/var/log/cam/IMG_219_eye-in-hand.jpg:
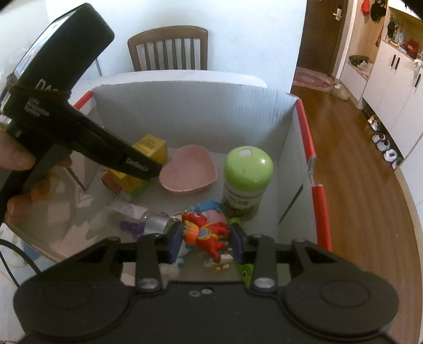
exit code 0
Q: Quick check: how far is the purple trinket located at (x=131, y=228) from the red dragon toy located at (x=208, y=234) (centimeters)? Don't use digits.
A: twelve centimetres
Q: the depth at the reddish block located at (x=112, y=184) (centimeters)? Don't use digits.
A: twenty-four centimetres
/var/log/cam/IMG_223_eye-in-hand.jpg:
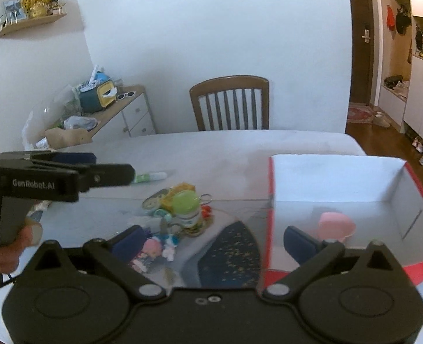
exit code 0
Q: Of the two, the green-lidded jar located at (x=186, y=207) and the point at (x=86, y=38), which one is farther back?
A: the point at (x=86, y=38)
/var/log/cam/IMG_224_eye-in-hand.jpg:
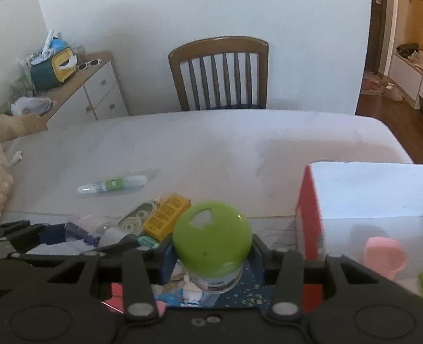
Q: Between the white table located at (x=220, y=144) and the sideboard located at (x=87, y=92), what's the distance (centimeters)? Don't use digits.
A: seventy-five centimetres
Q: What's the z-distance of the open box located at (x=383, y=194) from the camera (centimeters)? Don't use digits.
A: twenty-eight centimetres
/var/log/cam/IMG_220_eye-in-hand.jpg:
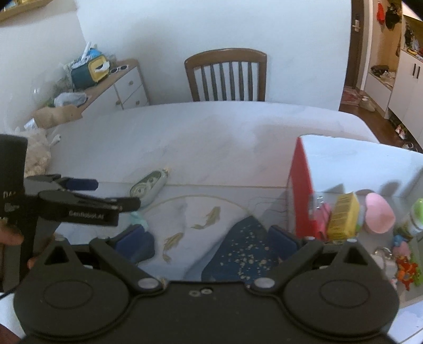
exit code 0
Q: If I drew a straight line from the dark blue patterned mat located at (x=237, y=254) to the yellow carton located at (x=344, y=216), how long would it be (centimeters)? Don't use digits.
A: sixteen centimetres
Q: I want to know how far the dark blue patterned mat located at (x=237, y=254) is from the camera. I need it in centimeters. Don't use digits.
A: twenty-five centimetres
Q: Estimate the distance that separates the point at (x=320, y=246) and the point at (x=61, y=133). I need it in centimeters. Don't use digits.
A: eighty-three centimetres
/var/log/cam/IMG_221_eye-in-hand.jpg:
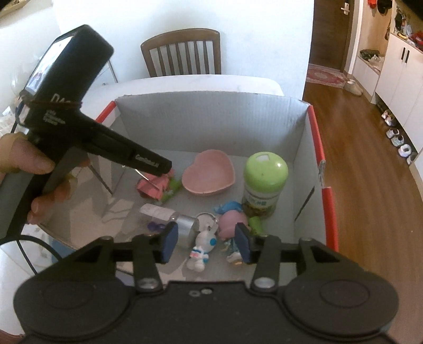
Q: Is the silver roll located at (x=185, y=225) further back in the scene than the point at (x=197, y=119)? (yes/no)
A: no
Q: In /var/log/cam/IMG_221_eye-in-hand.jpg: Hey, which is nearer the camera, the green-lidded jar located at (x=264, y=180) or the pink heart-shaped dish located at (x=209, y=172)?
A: the green-lidded jar
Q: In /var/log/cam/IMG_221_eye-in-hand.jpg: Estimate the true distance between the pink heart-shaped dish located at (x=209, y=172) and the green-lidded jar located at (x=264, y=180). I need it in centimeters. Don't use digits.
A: ten centimetres
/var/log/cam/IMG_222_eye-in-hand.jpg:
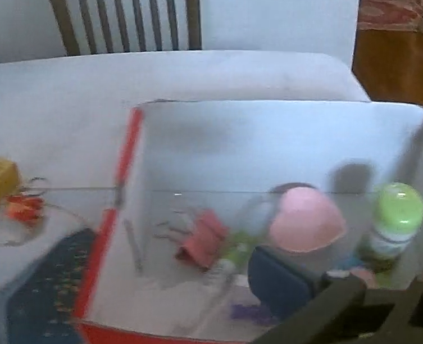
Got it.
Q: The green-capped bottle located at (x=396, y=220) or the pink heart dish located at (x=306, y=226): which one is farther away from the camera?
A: the pink heart dish
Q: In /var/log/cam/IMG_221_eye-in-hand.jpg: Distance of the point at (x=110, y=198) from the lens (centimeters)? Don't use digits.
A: twenty-eight centimetres
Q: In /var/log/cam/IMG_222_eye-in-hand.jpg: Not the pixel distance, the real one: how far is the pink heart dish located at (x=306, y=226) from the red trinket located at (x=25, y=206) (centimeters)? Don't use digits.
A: twenty-eight centimetres
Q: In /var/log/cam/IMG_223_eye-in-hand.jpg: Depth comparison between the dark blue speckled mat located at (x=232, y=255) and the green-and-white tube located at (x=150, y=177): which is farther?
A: the green-and-white tube
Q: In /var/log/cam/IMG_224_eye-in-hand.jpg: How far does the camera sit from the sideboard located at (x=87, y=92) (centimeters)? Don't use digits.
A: ninety centimetres
